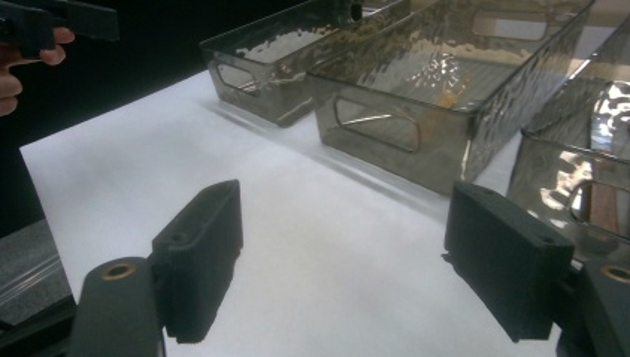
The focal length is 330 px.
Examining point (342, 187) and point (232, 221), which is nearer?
point (232, 221)

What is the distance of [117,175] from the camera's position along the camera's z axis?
1.149ft

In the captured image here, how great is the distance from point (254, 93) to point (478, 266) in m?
0.34

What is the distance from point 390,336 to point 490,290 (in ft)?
0.41

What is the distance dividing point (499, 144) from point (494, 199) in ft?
0.74

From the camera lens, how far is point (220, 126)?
401mm

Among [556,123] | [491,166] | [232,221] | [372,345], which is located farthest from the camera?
[491,166]

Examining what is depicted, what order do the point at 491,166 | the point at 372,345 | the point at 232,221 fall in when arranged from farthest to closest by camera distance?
the point at 491,166, the point at 372,345, the point at 232,221

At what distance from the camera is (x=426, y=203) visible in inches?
9.92

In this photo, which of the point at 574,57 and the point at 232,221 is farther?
the point at 574,57

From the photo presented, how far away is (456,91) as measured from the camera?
14.63 inches

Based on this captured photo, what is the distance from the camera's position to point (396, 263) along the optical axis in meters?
0.22

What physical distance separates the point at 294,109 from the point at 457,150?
0.652ft

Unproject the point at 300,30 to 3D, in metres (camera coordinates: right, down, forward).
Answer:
(-0.023, -0.236, 0.517)

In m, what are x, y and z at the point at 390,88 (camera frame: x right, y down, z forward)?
(0.091, -0.109, 0.394)

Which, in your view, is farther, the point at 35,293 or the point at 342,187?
the point at 35,293

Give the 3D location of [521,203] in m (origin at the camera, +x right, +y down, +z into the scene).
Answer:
(0.129, 0.016, 0.201)

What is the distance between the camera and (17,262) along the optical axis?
1.17 m

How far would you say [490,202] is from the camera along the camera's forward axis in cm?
7.6

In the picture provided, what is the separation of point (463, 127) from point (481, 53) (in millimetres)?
277

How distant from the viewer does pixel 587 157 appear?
15.8 centimetres

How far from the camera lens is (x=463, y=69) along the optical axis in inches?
16.17

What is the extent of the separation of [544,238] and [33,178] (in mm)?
479
